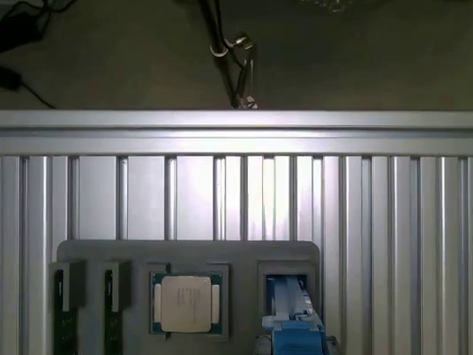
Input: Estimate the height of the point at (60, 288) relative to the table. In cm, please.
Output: around 3.1 cm
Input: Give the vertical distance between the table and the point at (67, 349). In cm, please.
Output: around 2.0 cm
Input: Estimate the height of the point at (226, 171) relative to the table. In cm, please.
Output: around 0.0 cm
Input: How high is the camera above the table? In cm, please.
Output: around 28.2 cm
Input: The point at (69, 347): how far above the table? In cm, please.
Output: around 1.7 cm
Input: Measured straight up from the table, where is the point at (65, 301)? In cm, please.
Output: around 3.2 cm
